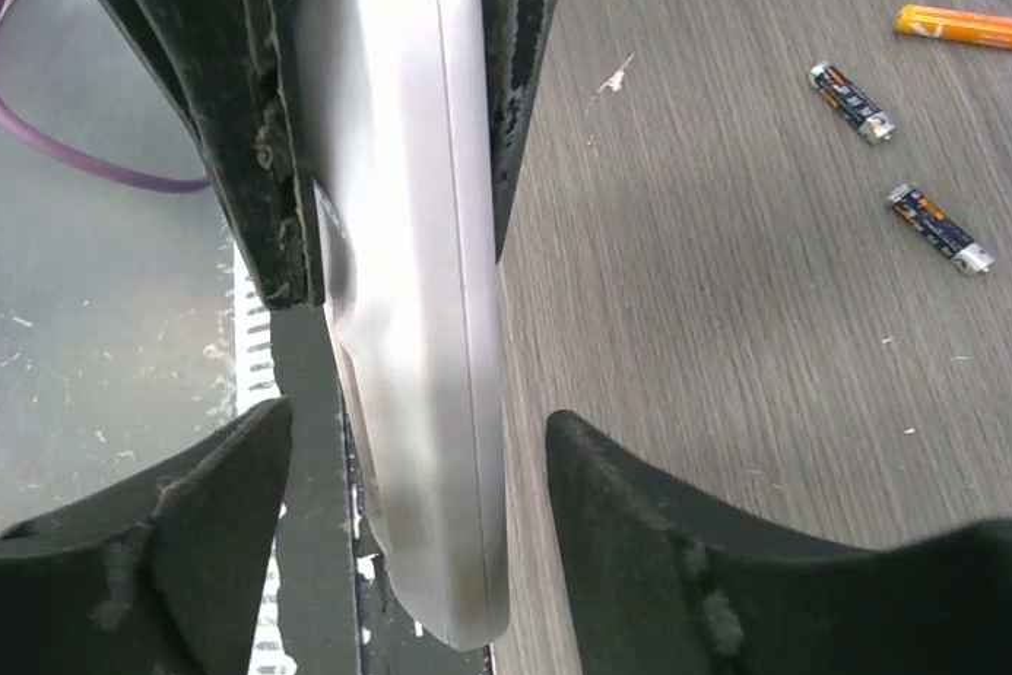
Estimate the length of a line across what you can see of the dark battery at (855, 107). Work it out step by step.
True size ≈ 4.3 cm
Opposite edges: (813, 67), (888, 138)
Size in the image = √((888 - 813)² + (138 - 67)²) = 103 px
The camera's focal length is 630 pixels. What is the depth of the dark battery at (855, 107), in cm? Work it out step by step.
Distance = focal length · true size / size in the image = 630 · 4.3 / 103 = 26.3 cm
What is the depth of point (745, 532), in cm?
7.4
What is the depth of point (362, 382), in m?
0.090
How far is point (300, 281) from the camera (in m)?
0.085
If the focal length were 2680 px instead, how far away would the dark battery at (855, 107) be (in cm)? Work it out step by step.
Distance = focal length · true size / size in the image = 2680 · 4.3 / 103 = 111.9 cm
